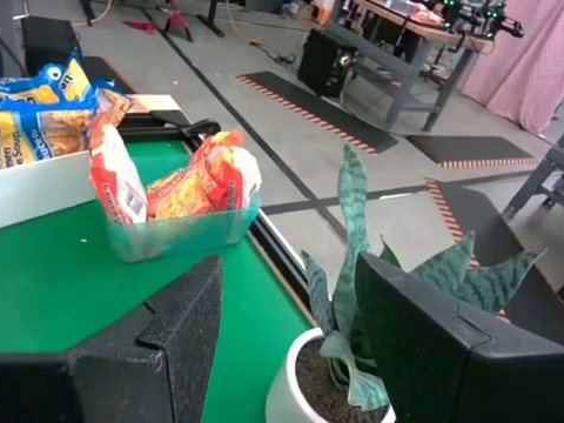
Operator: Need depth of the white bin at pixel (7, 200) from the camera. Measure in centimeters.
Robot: Roughly 39.9 centimeters
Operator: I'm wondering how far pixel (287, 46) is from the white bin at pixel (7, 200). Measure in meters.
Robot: Roughly 4.743 meters
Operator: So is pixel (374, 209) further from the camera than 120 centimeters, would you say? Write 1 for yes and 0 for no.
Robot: 1
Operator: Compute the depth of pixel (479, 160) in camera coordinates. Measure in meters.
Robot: Roughly 3.378 meters
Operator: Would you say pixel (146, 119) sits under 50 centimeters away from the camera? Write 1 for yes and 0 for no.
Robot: 0
